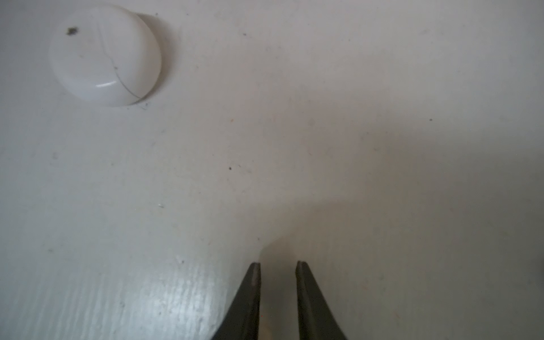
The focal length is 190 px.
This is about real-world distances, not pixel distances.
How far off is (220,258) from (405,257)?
3.95 inches

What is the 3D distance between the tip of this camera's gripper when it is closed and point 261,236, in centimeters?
1.9

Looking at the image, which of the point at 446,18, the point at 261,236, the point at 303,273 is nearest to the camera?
the point at 303,273

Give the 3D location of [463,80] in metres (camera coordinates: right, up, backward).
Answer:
(0.117, 0.050, -0.121)

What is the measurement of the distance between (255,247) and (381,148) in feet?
0.293

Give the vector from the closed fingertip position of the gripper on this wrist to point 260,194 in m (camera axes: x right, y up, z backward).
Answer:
(-0.009, 0.035, -0.012)

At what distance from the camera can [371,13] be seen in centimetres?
12.5

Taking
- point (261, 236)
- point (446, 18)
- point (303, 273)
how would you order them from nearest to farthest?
1. point (303, 273)
2. point (261, 236)
3. point (446, 18)

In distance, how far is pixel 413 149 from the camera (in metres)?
0.114

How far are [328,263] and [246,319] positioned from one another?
0.187 feet

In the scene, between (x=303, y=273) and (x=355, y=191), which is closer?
(x=303, y=273)

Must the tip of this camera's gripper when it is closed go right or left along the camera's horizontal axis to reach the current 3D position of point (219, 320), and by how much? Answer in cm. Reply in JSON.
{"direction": "left", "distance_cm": 2.9}

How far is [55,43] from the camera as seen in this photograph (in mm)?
93

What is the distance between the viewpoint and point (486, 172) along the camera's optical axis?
113 mm

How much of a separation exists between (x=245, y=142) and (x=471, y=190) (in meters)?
0.134

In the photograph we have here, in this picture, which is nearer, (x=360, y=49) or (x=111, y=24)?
(x=111, y=24)

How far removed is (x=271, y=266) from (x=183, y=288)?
4.6 cm

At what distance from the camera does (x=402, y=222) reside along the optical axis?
0.108m

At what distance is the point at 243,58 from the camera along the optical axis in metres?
0.116

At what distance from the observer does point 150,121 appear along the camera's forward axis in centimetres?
10.7

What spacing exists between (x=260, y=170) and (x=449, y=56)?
139mm

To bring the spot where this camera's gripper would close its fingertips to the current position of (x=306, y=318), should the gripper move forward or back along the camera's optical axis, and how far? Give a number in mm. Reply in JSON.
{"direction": "back", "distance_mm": 25}

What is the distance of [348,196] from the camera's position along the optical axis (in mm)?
108

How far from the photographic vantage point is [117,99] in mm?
97

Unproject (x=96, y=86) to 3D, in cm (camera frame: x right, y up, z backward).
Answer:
(-8.8, 3.5, -9.2)

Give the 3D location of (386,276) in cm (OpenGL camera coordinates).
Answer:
(5.8, -5.6, -10.4)

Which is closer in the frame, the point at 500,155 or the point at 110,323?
the point at 110,323
